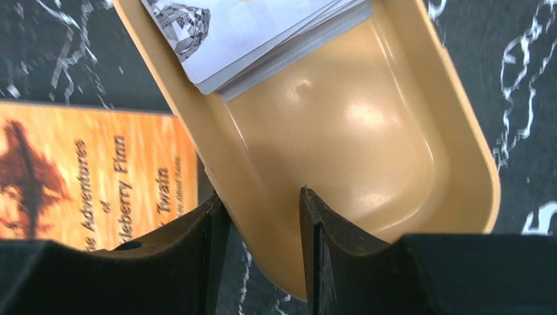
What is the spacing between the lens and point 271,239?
145mm

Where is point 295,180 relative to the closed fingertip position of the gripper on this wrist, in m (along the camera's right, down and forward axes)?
(0.017, -0.007, 0.004)

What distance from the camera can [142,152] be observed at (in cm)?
14.6

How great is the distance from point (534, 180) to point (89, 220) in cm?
23.8

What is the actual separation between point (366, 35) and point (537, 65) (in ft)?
0.263

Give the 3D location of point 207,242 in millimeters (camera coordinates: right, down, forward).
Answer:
(-24, 27, 95)

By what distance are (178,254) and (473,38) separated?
15.5cm

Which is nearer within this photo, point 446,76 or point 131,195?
point 446,76

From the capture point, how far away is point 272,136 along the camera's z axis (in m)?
0.151

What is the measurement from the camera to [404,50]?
0.132 metres

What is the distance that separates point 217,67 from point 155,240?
0.079m

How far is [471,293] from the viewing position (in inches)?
1.18

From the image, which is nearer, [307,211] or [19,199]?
[307,211]

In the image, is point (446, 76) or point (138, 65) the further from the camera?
point (138, 65)

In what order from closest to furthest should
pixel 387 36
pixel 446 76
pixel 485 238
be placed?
1. pixel 485 238
2. pixel 446 76
3. pixel 387 36

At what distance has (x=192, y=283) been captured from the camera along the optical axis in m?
0.077

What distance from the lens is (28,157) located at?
15.8 centimetres

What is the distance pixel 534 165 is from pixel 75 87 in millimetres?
254

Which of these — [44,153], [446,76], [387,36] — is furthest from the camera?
[44,153]

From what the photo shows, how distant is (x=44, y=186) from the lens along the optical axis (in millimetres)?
161

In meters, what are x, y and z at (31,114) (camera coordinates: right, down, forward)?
(-0.133, -0.025, 0.151)

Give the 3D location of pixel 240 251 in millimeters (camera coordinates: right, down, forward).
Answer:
(-24, 56, 174)

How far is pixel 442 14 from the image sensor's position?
5.21 inches

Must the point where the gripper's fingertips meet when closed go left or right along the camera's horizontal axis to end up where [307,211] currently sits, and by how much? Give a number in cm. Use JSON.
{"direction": "right", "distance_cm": 1.9}

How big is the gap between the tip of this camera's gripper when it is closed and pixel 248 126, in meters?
0.036

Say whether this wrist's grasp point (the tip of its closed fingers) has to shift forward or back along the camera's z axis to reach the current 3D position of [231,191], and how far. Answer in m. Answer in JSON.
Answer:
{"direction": "back", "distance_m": 0.022}
